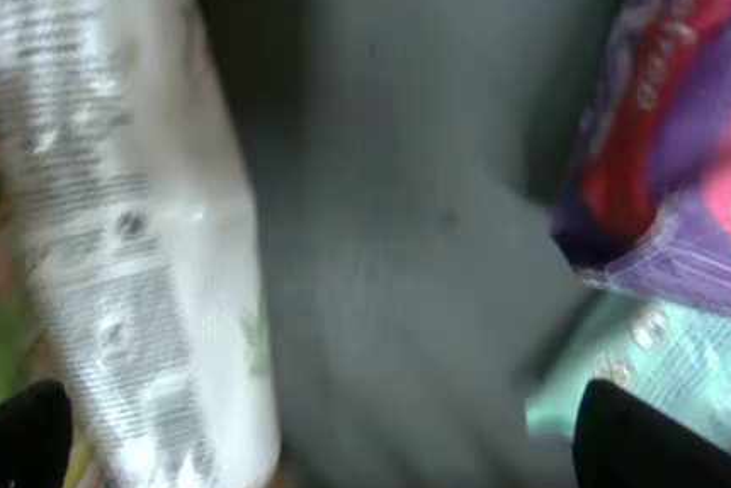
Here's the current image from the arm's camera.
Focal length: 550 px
> If you read the photo like a line of English text, does the teal packet at x=691, y=359 come after or before the middle?
after
> Judging sizes from this photo as if everything were the same distance away, would you overestimate or underestimate the size of the teal packet at x=691, y=359 relative to the purple pack at x=706, y=216?
underestimate
> Which image direction, right or left, takes a centred tool away from the purple pack at x=706, y=216?
left
> If you index the photo as a matrix with rows counted from the top, does the teal packet at x=691, y=359 sit in a later row than the purple pack at x=706, y=216?
yes
